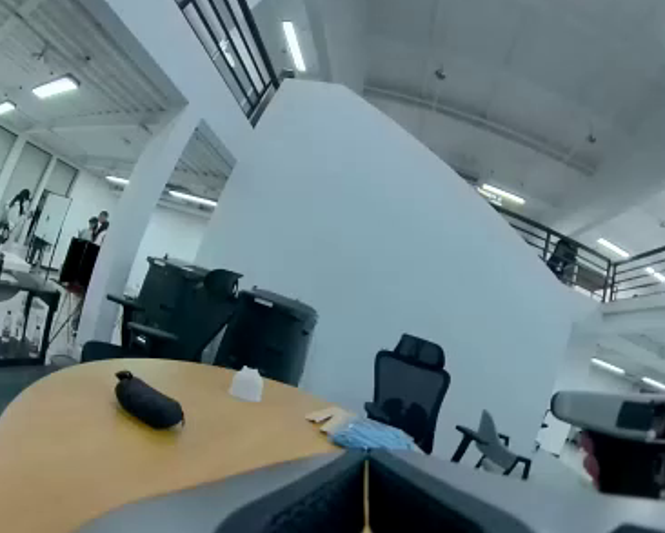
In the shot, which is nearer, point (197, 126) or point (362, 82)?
point (197, 126)

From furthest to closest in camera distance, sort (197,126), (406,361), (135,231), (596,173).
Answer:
(596,173), (197,126), (135,231), (406,361)

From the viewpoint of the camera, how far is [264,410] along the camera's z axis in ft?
2.300

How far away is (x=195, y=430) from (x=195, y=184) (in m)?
5.046

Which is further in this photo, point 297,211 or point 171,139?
point 297,211

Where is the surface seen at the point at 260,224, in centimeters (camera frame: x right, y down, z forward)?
(-72.4, -42.9, 279.6)

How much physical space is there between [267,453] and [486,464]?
1926 millimetres

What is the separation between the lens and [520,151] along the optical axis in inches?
194.14

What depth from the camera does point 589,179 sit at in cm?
426.1

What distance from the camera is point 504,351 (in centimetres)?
215.8

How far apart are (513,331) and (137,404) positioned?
274.1 cm

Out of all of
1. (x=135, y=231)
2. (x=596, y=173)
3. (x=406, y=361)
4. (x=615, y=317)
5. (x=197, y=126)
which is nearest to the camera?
(x=406, y=361)

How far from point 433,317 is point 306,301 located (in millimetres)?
1173

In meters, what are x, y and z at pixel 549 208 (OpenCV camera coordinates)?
(5.133, -1.601, 5.471)

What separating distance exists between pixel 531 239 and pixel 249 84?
483.5 cm

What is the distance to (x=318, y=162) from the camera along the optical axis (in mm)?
2868

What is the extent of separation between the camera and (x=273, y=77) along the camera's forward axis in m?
3.322

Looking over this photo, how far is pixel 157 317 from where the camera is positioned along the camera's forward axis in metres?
1.859

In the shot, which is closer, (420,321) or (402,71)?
(420,321)

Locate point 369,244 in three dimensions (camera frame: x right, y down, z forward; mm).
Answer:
(344, -209, 2565)

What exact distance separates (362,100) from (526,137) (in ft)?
12.790

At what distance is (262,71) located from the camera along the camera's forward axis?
3.173 m

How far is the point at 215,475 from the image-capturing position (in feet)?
1.180
